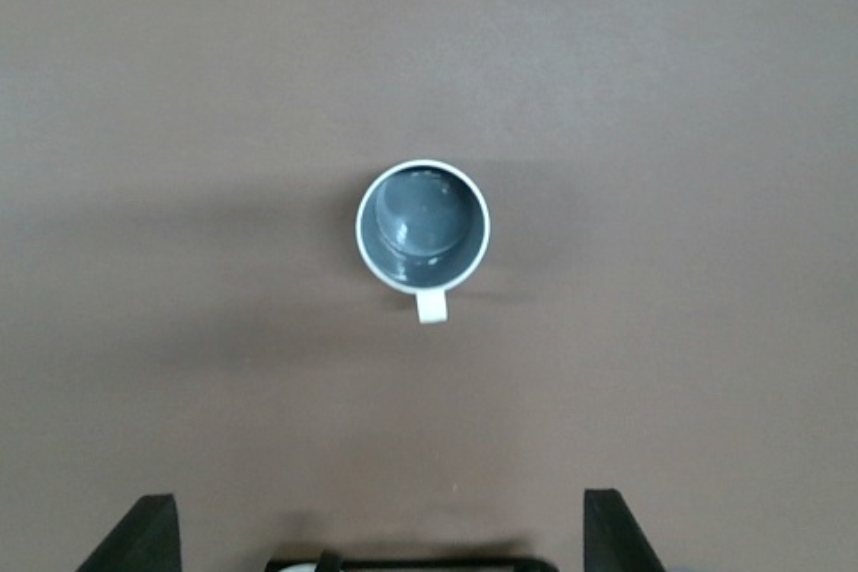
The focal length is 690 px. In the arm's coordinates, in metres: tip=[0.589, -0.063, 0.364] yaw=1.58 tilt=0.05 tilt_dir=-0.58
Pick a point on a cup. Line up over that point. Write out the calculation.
Cup: at (423, 221)
Going straight down, the gripper lands at: (420, 260)
Error right in the image ≈ 0.002 m
Error up in the image ≈ 0.028 m
Image right, in the arm's axes = (cos(yaw), sin(yaw)) = (cos(1.58), sin(1.58)) = (-0.009, 1.000)
Image up, in the arm's axes = (-sin(yaw), cos(yaw)) = (-1.000, -0.009)
Move = error right · image right + error up · image up = 0.002 · (-0.009, 1.000) + 0.028 · (-1.000, -0.009) = (-0.028, 0.002) m
Goal = tip + move = (0.589, -0.063) + (-0.028, 0.002) = (0.561, -0.061) m
Distance to move = √((-0.028)² + 0.002²) = 0.028 m
Lined up already (within 0.02 m)? 0.028 ≥ 0.02, so no
